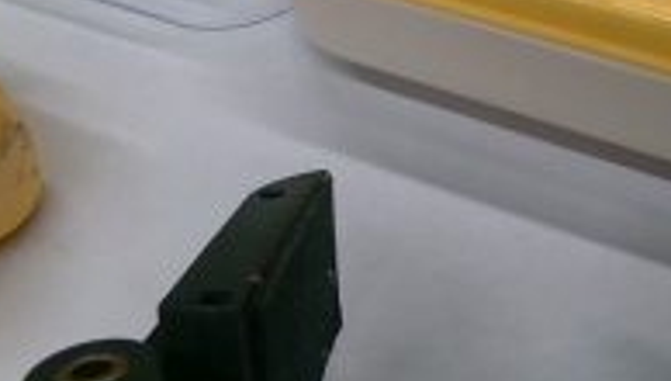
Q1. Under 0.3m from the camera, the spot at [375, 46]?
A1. yep

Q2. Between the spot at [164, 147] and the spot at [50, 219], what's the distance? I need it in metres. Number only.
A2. 0.024

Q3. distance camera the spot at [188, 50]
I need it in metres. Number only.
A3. 0.167

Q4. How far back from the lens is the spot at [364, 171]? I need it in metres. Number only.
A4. 0.140

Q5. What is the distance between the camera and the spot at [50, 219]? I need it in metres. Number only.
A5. 0.146

